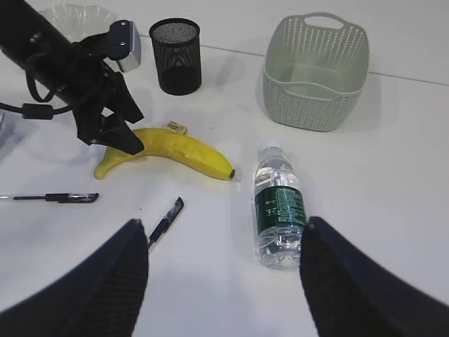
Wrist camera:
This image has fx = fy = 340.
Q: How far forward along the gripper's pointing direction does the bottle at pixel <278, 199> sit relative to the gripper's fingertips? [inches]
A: 9.6 inches
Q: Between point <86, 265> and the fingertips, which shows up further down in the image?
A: Point <86, 265>
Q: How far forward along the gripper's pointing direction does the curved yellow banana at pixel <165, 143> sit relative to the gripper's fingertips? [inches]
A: 14.2 inches
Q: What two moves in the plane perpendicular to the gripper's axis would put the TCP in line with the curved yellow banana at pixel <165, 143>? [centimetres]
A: Left: 7.5 centimetres, down: 11.6 centimetres
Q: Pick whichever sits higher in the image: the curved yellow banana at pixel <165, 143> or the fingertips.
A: The curved yellow banana at pixel <165, 143>
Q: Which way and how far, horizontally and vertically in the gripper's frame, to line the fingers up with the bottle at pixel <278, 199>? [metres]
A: Right: 0.070 metres, down: 0.141 metres
